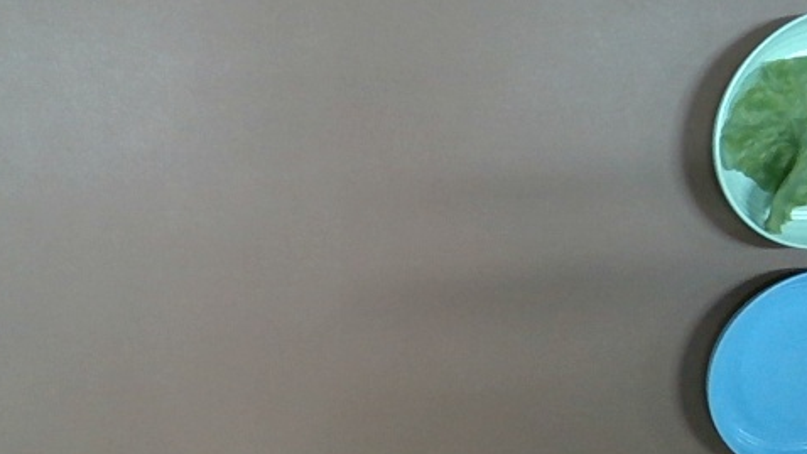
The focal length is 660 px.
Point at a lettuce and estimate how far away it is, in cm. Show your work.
Pixel: (784, 130)
Edge pixels: (783, 59), (783, 225)
Size in pixels = 225 - 59 = 166 px
Actual size: about 13.8 cm
Depth = focal length * actual size / size in pixels = 660 * 13.8 / 166 = 54.9 cm
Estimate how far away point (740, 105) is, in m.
0.55
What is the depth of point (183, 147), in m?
0.56
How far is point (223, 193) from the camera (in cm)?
56.3
